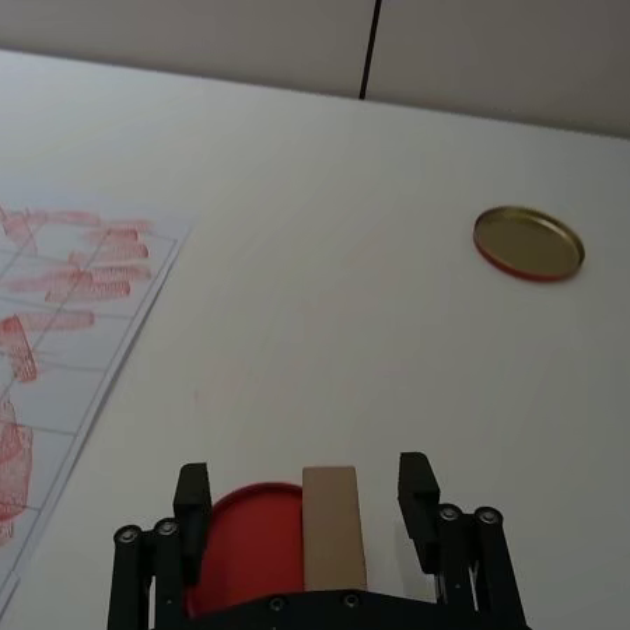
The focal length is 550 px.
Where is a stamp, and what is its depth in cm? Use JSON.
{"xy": [332, 525], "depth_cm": 19.0}
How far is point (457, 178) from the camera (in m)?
0.382
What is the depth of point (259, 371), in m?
0.263
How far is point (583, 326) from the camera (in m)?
0.303
